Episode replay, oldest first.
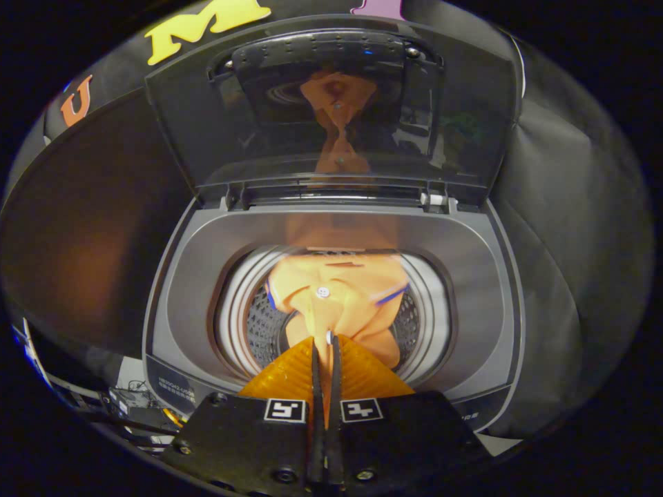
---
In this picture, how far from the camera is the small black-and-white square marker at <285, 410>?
About 0.057 m
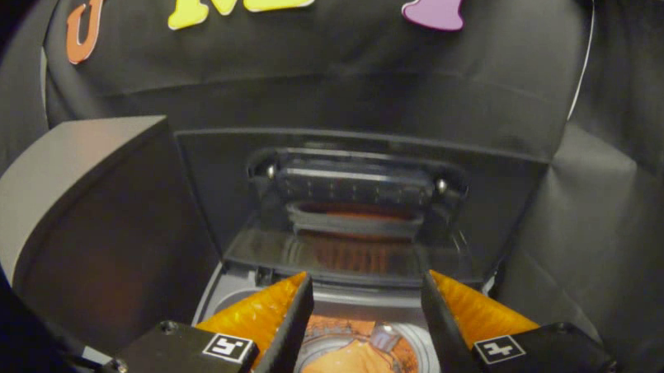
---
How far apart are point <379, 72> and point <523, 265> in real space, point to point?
About 0.643 m
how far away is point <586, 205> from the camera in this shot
About 0.352 m
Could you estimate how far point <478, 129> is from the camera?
About 0.537 m
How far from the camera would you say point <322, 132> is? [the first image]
About 0.183 m
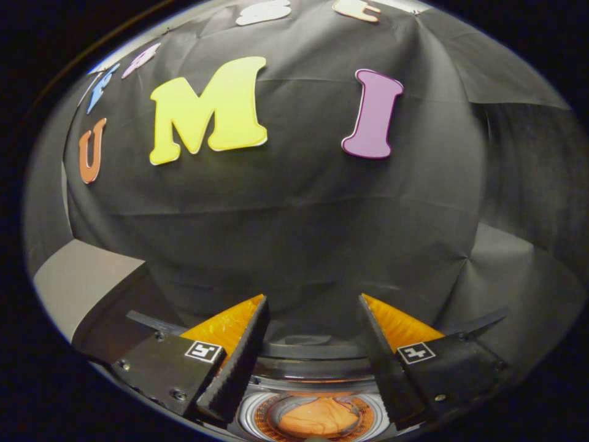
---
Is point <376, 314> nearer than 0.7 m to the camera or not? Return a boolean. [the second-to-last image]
True
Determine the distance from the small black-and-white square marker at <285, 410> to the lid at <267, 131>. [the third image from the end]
About 0.242 m
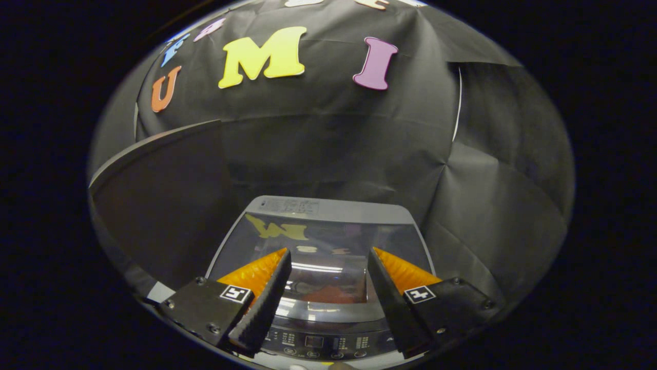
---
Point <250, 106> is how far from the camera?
About 0.497 m
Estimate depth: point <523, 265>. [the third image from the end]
About 0.512 m
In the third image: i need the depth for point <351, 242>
About 0.549 m
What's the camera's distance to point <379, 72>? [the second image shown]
About 0.517 m
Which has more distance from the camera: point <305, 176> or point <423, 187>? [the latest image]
Point <305, 176>
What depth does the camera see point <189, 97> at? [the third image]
About 0.363 m
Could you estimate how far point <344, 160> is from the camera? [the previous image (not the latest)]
About 0.457 m
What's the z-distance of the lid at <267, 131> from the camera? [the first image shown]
About 0.185 m
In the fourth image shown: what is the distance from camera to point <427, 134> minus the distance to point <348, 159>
About -0.151 m
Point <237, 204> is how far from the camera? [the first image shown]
About 0.250 m
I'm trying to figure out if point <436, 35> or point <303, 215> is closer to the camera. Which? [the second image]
Point <303, 215>
